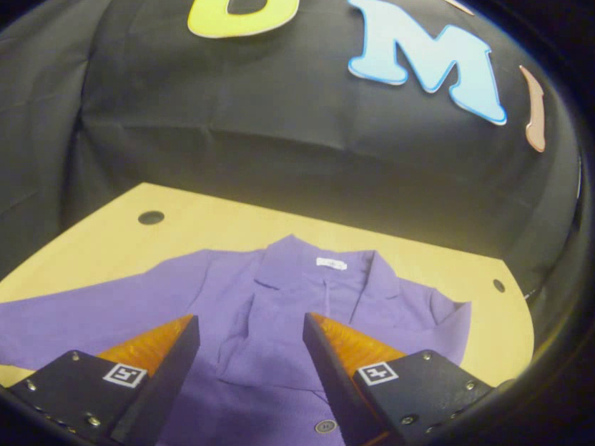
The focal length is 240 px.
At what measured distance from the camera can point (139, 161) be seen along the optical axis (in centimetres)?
48.3

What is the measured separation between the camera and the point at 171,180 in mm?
503

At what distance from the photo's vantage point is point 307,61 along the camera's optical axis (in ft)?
1.091

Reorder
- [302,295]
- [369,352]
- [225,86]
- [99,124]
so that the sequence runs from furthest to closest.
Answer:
[99,124]
[225,86]
[302,295]
[369,352]

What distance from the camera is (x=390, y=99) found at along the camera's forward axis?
1.131 ft

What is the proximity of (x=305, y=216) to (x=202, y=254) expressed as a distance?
0.797 ft

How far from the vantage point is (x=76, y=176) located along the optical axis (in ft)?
1.558

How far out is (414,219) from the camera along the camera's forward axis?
1.540 ft

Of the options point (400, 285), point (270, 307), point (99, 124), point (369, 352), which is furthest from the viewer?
point (99, 124)

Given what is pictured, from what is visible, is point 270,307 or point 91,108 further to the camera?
point 91,108

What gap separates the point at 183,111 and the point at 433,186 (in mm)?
568

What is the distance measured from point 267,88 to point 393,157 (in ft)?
0.936

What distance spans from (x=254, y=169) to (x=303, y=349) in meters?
0.389

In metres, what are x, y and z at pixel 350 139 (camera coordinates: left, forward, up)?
(-0.107, 0.401, 0.177)

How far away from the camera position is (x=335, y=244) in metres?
0.422

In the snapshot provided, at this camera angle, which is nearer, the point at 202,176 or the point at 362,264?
the point at 362,264

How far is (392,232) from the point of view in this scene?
49.5 centimetres

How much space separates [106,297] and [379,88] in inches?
22.43

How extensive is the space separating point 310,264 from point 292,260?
0.030m

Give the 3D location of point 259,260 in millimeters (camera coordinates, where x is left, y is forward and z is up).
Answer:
(56, 334, -64)

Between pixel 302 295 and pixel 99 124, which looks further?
pixel 99 124

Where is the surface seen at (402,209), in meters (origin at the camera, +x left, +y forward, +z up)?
(-0.231, 0.460, 0.033)

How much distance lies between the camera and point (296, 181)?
18.25 inches
